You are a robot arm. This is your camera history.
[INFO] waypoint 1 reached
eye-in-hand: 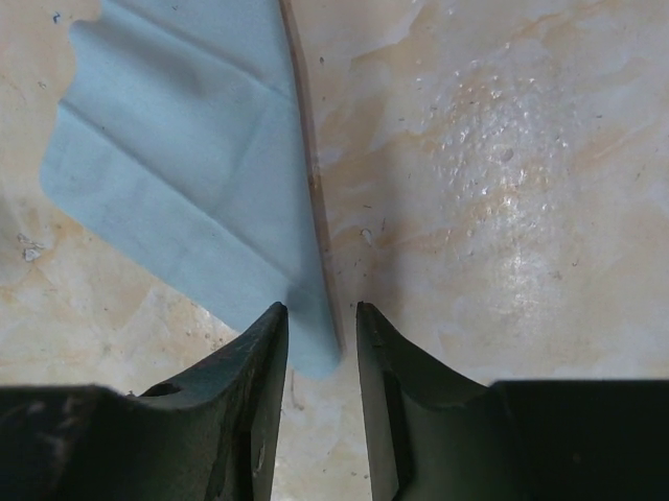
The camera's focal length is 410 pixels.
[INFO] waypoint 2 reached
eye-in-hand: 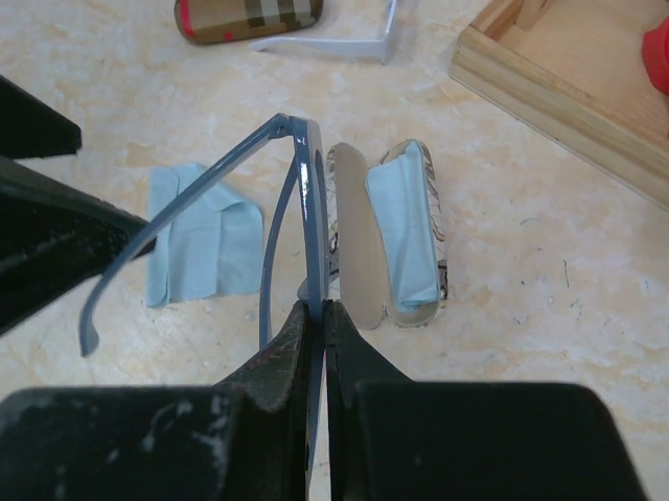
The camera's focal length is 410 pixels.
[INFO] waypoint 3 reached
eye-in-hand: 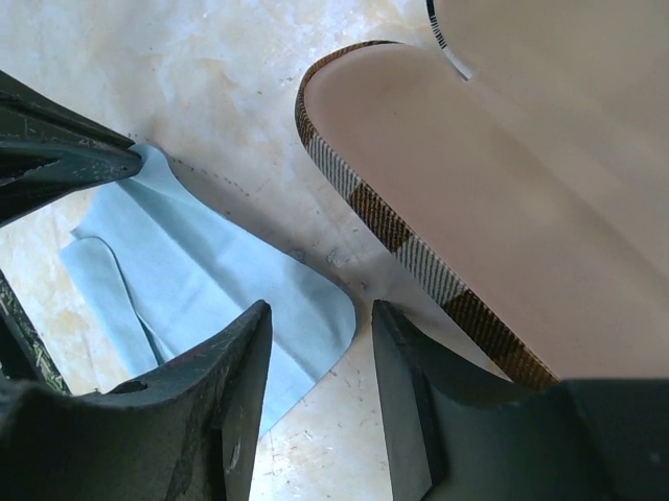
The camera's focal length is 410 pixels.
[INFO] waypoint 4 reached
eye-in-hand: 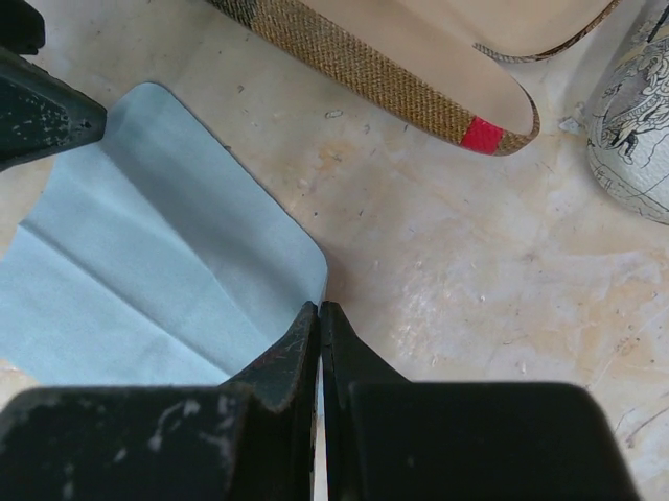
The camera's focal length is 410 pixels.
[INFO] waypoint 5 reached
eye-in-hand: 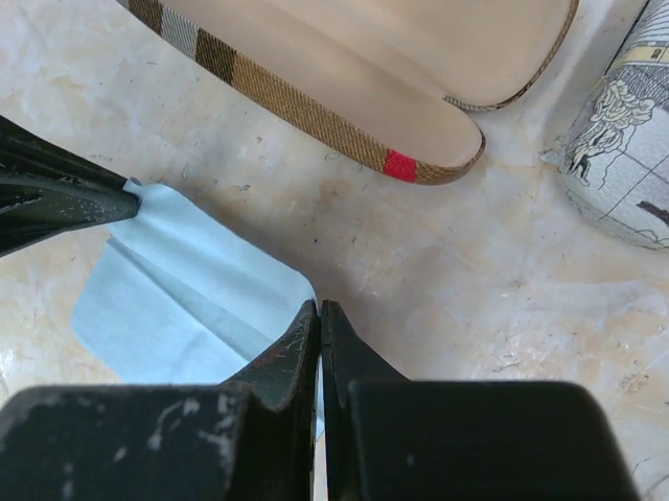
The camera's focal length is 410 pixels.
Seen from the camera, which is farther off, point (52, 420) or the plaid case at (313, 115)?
The plaid case at (313, 115).

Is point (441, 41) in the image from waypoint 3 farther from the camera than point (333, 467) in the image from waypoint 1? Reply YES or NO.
NO.

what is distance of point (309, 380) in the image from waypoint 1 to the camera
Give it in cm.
~17 cm.

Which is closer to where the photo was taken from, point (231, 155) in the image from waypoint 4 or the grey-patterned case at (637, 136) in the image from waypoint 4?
The grey-patterned case at (637, 136) in the image from waypoint 4.

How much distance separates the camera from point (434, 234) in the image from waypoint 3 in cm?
~9 cm.

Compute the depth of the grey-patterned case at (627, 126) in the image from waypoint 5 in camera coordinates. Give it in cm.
~12 cm.

